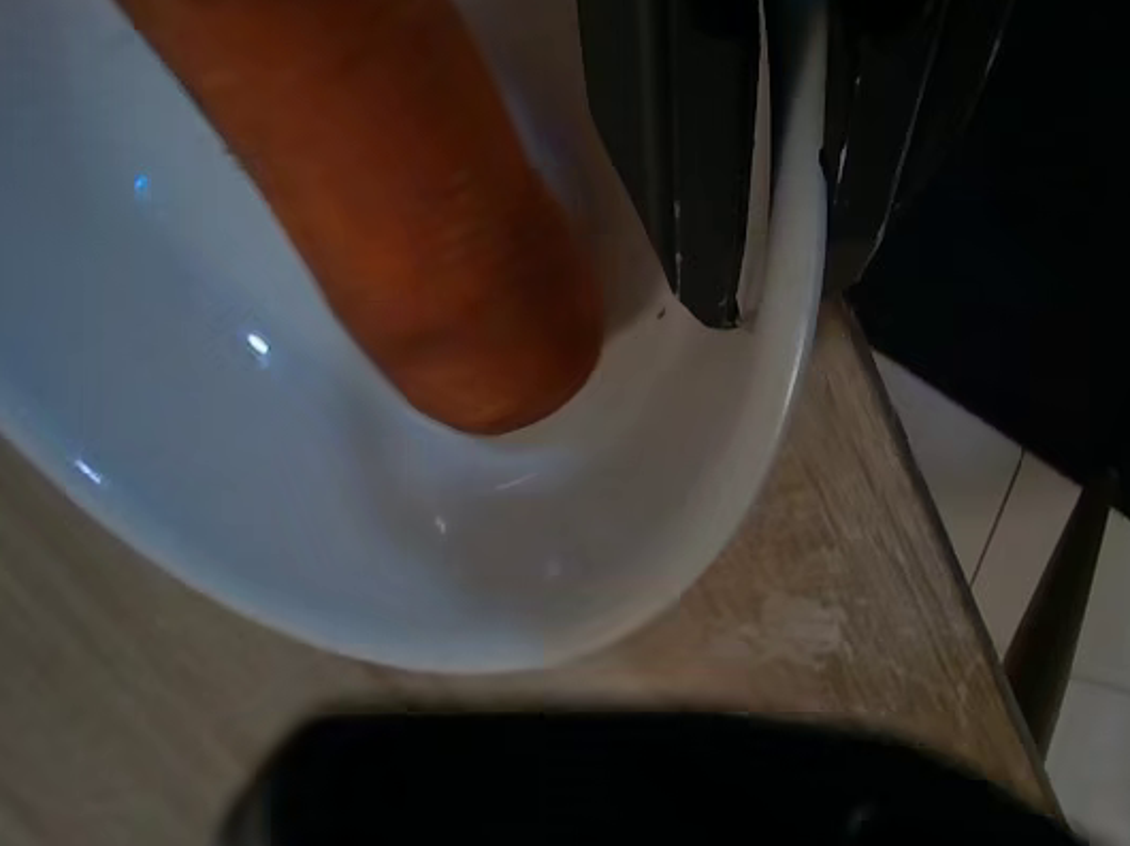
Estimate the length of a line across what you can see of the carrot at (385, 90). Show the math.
Physical size ≈ 3.8 cm
Opposite edges: (254, 184), (469, 31)
Apparent size = sqrt((469 - 254)^2 + (184 - 31)^2) = 264 px
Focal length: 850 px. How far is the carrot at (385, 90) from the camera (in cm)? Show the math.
Distance = focal length * physical size / apparent size = 850 * 3.8 / 264 = 12.2 cm
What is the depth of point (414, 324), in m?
0.129
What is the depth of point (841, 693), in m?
0.205
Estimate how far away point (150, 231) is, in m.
0.150
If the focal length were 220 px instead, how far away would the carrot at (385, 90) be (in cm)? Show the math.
Distance = focal length * physical size / apparent size = 220 * 3.8 / 264 = 3.2 cm
